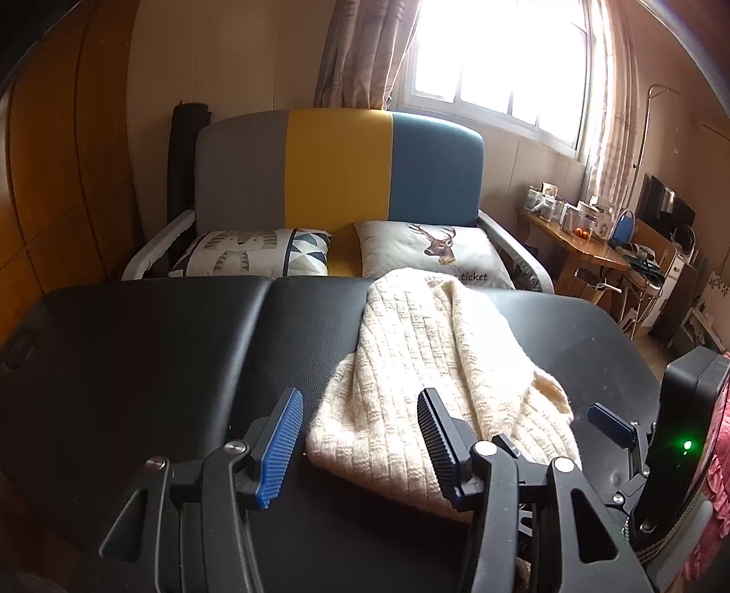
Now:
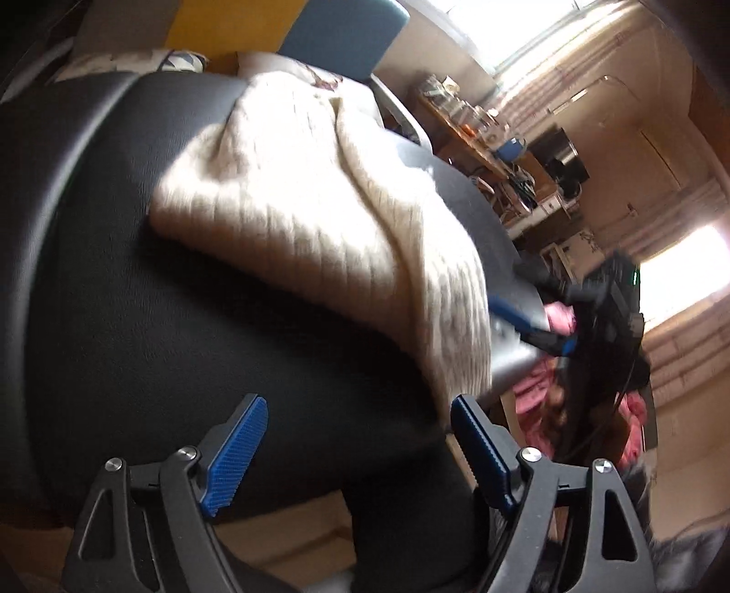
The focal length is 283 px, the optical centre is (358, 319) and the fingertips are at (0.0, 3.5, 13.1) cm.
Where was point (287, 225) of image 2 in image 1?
[402, 469]
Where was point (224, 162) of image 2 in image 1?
[356, 407]
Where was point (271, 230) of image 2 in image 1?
[391, 475]
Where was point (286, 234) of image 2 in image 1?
[401, 476]
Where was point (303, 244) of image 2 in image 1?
[413, 482]
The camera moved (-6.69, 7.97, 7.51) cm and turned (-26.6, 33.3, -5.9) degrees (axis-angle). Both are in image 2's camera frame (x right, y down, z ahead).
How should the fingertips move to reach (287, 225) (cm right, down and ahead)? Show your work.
Match in image 1: (402, 469)
Lens distortion: too large to triangulate
Estimated depth ≈ 19.0 cm
Right of the camera ≈ -5.0 cm
Down from the camera ≈ -6.8 cm
Offset = (right, down, depth) − fingertips = (-5.0, -6.8, 19.0) − (0.0, 3.5, 13.1) = (-5.0, -10.3, 5.9) cm
Between the fingers? no
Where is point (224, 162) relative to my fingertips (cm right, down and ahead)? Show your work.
Match in image 1: (356, 407)
Lens distortion: too large to triangulate
Estimated depth ≈ 20.6 cm
Right of the camera ≈ -12.1 cm
Down from the camera ≈ -14.3 cm
Offset = (right, down, depth) − fingertips = (-12.1, -14.3, 20.6) − (0.0, 3.5, 13.1) = (-12.1, -17.8, 7.5) cm
Between the fingers? no
